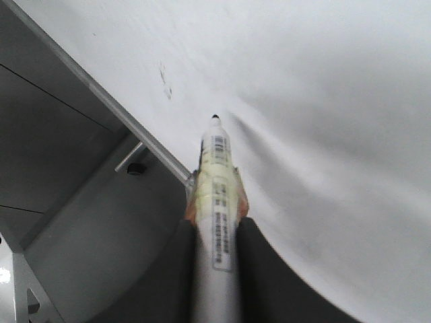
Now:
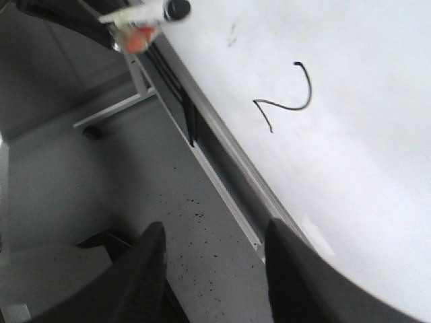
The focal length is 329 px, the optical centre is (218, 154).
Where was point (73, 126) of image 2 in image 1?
[116, 170]
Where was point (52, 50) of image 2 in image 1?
[67, 110]
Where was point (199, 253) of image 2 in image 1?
hidden
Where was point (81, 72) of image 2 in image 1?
[102, 118]
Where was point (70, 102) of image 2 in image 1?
[105, 148]
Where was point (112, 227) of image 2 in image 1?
hidden
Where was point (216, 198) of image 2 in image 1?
hidden
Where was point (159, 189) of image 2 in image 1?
hidden
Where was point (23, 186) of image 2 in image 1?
[93, 239]
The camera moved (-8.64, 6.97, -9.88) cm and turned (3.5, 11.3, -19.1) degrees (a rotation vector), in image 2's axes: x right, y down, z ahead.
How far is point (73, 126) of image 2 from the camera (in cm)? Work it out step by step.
In image 1: (116, 170)
Lens distortion: small
Without the rotation = (116, 170) rotated by (-3.5, -11.3, 19.1) degrees = (37, 143)
Disparity in x = 37 - 73 = -36 px
Pixels from centre = 37 - 218 = -181 px
Depth = (focal length * move right - pixels from centre * move ahead) / disparity = (329 * (-8.64) - (-181) * (-9.88)) / (-36) = (-2842.56 - 1788.28) / (-36) = -4630.84 / (-36) = 128.6 cm
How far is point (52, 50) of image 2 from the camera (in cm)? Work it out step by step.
In image 1: (67, 110)
Lens distortion: small
Without the rotation = (67, 110) rotated by (-3.5, -11.3, 19.1) degrees = (6, 63)
Disparity in x = 6 - 52 = -46 px
Pixels from centre = 6 - 218 = -212 px
Depth = (focal length * move right - pixels from centre * move ahead) / disparity = (329 * (-8.64) - (-212) * (-9.88)) / (-46) = (-2842.56 - 2094.56) / (-46) = -4937.12 / (-46) = 107.3 cm
